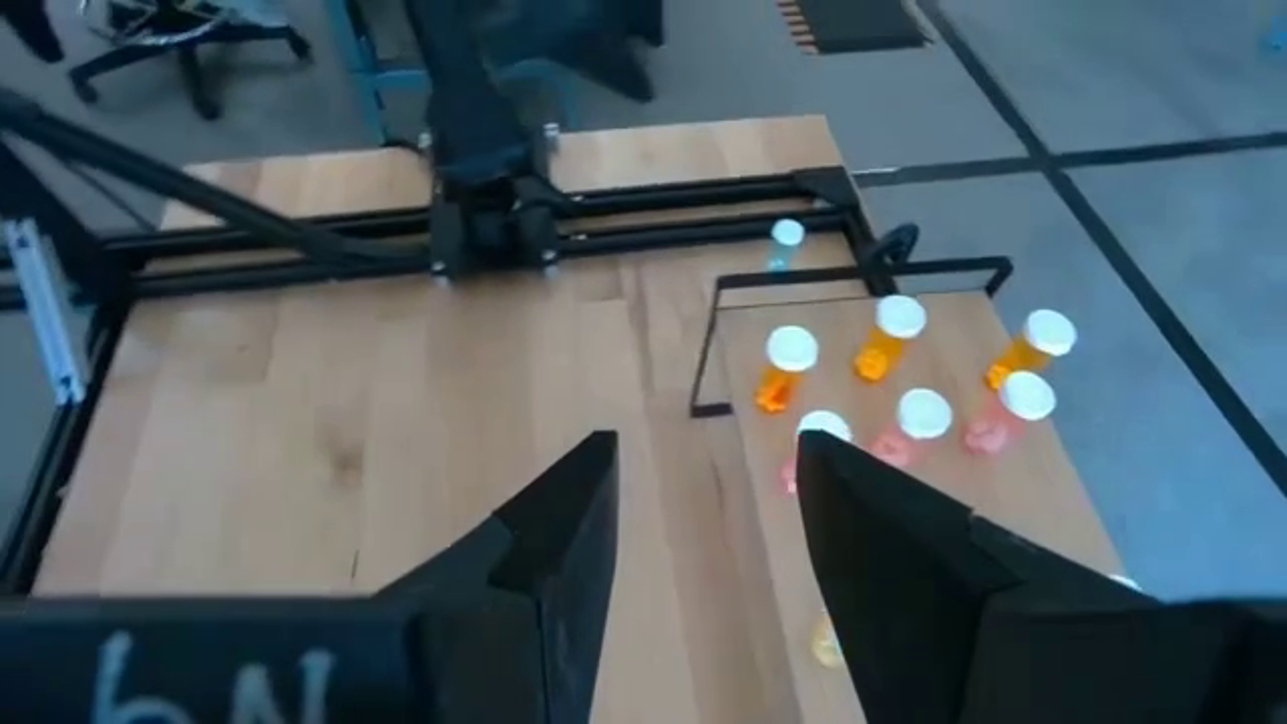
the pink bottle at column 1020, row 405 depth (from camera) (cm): 34.4
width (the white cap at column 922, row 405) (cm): 2.9
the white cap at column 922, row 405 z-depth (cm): 33.9
